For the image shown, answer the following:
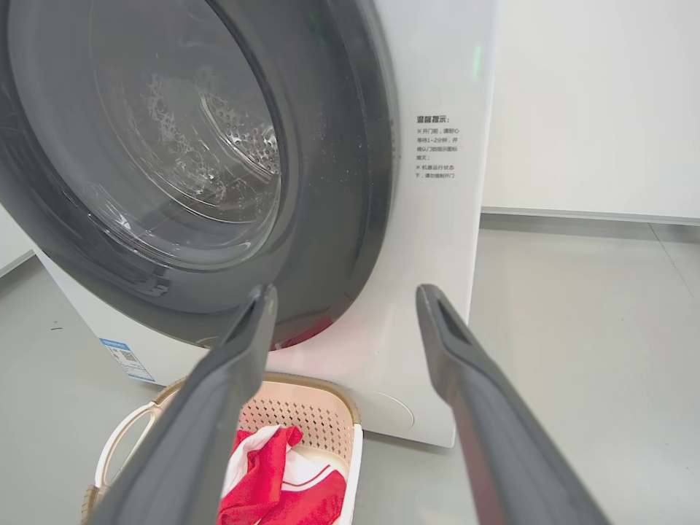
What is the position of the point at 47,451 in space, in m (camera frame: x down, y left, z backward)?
(0.302, 0.482, -0.524)

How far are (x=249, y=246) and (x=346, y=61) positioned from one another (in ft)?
0.674

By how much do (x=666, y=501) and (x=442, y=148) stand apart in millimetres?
501

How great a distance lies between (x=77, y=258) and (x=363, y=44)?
0.387 m

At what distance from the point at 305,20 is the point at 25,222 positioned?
1.259 ft

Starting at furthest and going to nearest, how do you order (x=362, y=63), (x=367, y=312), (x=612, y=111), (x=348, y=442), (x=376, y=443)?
1. (x=612, y=111)
2. (x=376, y=443)
3. (x=348, y=442)
4. (x=367, y=312)
5. (x=362, y=63)

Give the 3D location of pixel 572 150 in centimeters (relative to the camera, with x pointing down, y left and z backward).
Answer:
(-22.8, -45.2, -74.0)

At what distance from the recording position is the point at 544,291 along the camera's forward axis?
2.361 feet

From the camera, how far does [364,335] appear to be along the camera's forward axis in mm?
366

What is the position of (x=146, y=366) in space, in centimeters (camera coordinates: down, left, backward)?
(16.6, 32.3, -54.8)

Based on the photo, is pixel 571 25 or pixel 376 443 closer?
pixel 376 443

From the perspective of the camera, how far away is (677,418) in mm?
492

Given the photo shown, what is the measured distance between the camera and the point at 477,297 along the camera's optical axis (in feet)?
2.348

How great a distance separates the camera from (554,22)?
0.616m

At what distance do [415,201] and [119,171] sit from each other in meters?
0.327

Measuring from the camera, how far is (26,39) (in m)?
0.277

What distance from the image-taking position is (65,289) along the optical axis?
0.479m

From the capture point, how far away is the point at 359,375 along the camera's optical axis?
0.409 meters

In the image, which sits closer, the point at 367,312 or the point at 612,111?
the point at 367,312

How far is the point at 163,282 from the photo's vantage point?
14.84 inches

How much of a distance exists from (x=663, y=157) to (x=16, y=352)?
4.580ft

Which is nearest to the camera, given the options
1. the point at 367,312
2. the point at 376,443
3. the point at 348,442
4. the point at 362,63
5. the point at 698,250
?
the point at 362,63
